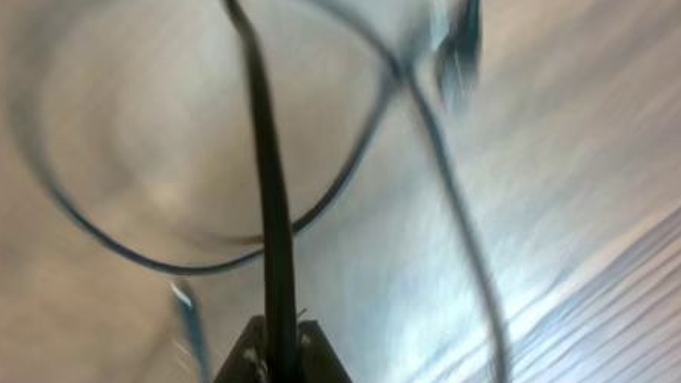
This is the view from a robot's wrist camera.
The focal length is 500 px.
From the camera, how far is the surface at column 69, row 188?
0.237 m or so.

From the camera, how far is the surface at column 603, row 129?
0.249 m or so.

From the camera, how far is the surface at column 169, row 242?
0.248 m or so.

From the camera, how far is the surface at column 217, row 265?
0.253 m or so.

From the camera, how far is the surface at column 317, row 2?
0.223 m or so.

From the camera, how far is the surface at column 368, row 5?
0.225 m or so.

